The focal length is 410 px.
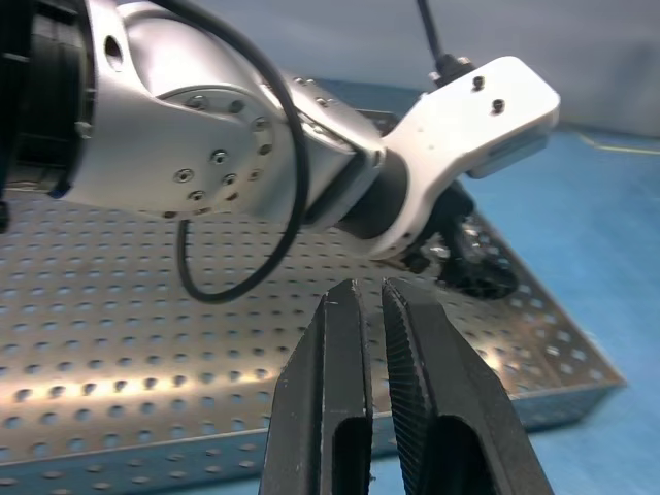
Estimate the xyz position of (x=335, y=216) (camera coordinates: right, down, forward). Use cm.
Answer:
(0.5, -1.4, 19.3)

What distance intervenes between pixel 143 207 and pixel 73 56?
52 mm

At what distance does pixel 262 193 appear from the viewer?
6.73 inches

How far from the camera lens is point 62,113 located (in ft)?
0.365

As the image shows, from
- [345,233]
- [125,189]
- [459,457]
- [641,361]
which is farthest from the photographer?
[641,361]

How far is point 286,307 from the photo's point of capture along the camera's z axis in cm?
28.1

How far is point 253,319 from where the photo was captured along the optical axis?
0.885 ft

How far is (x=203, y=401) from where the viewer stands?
0.221 m

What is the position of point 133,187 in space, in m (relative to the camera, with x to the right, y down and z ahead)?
(-0.063, -0.019, 0.134)

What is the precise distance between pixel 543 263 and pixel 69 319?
1.312 ft

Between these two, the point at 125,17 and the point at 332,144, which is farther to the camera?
the point at 332,144

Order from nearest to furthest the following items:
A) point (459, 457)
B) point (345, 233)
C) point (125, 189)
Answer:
1. point (459, 457)
2. point (125, 189)
3. point (345, 233)

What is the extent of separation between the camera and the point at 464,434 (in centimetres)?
6.0

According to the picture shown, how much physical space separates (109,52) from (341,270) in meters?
0.232

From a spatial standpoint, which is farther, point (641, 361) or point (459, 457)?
point (641, 361)

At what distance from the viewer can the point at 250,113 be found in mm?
138

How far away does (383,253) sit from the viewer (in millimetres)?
207

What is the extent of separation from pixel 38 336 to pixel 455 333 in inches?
9.85

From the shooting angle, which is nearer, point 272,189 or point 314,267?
point 272,189

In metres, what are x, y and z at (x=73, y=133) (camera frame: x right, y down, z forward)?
(-0.071, -0.032, 0.115)

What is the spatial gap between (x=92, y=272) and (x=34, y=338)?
2.37 inches

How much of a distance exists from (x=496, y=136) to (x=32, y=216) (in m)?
0.337

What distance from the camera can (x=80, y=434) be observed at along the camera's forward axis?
7.76 inches
